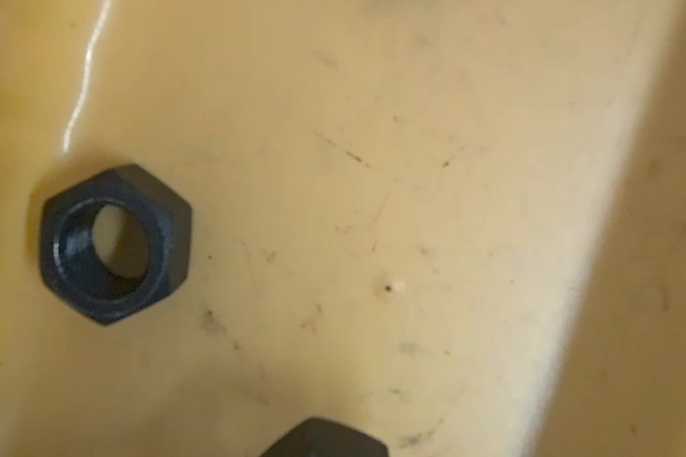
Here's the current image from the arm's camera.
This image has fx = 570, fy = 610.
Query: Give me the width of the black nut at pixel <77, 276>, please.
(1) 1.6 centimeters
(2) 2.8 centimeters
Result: (2)
